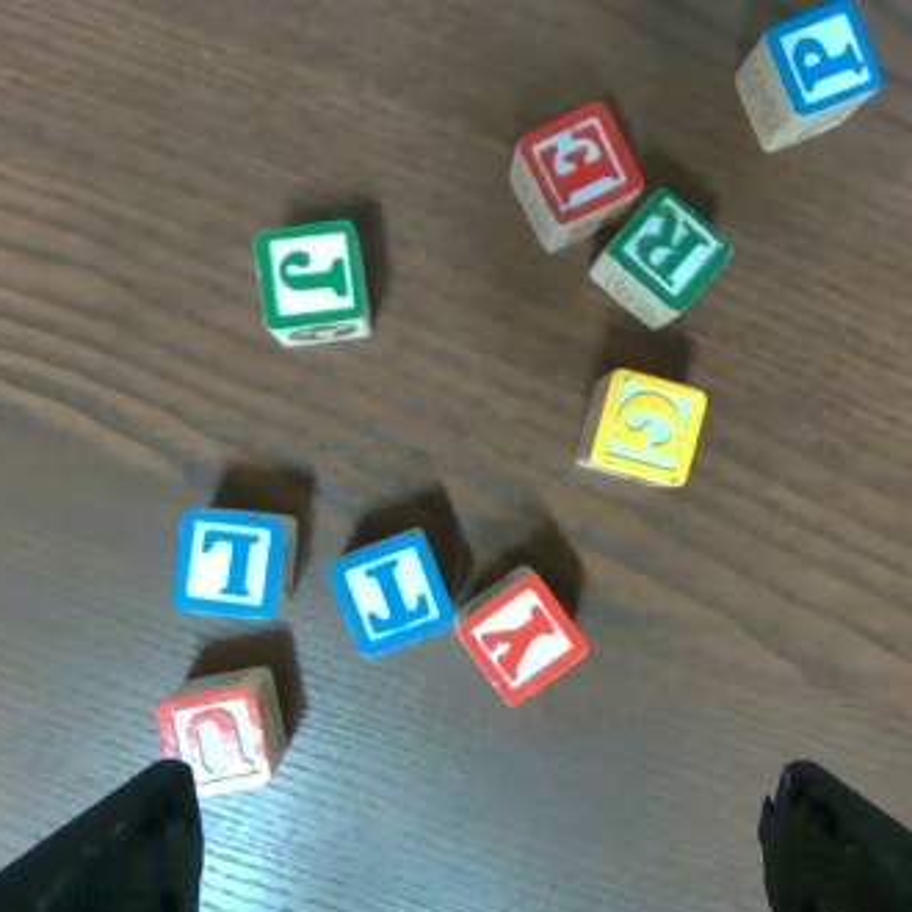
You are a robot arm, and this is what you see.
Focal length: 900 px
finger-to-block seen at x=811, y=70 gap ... 0.262 m
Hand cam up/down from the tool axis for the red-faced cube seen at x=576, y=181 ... up
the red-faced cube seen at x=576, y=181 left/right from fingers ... 0.030 m to the right
